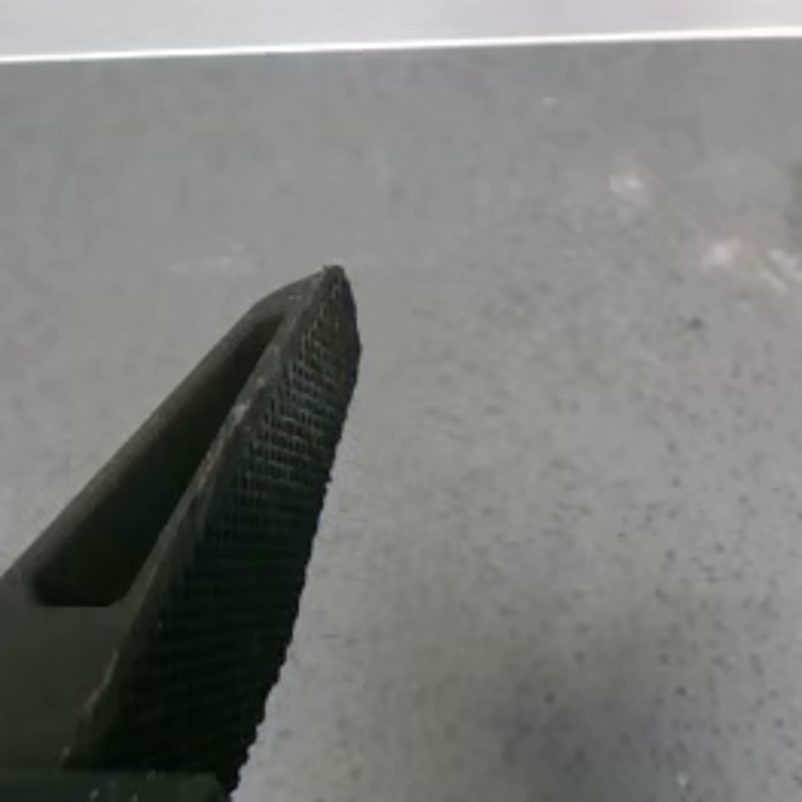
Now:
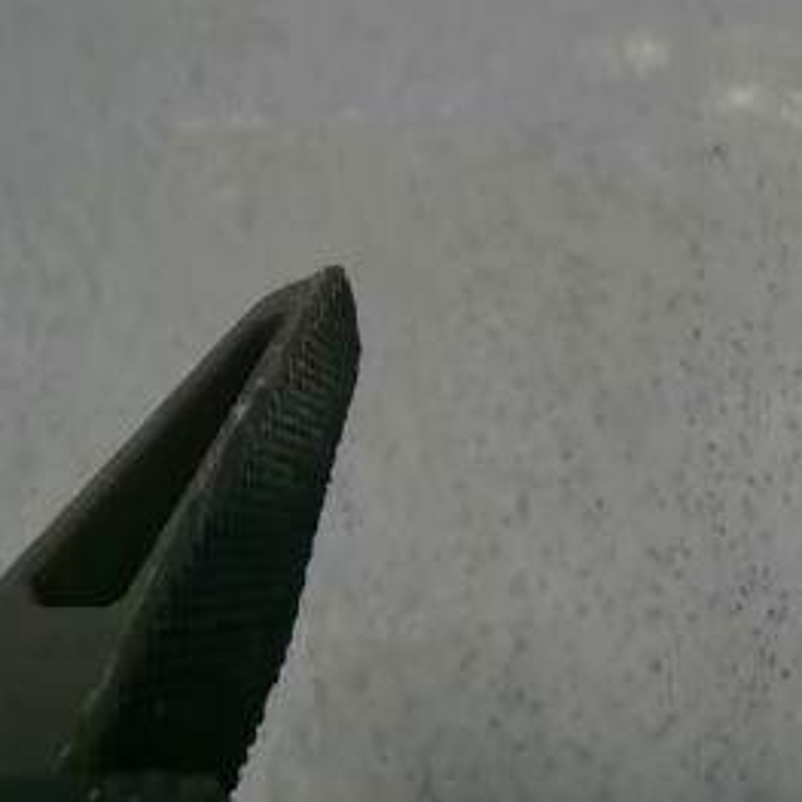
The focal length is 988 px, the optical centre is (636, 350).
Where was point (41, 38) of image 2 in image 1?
[22, 144]
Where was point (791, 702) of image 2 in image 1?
out of view
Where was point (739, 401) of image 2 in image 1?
[709, 639]
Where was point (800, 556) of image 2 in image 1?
out of view
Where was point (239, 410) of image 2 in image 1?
on the gripper
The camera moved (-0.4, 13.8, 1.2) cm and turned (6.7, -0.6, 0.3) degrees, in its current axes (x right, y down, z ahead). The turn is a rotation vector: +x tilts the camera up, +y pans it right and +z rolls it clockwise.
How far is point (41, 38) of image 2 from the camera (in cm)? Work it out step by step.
In image 1: (22, 144)
Lens distortion: small
Corrected for the turn = (22, 144) rotated by (-6.7, 0.6, -0.3) degrees = (46, 266)
Shift in y = 266 - 38 = 228 px
Pixels from centre = 266 - 350 = -84 px
Depth = (focal length * move down - pixels from centre * move ahead) / shift = (988 * 13.8 - (-84) * 1.2) / 228 = (13634.4 - (-100.8)) / 228 = 13735.2 / 228 = 60.2 cm
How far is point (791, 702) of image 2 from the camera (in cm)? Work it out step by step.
In image 1: out of view, so can't triangulate
Estimated depth ≈ 27.4 cm
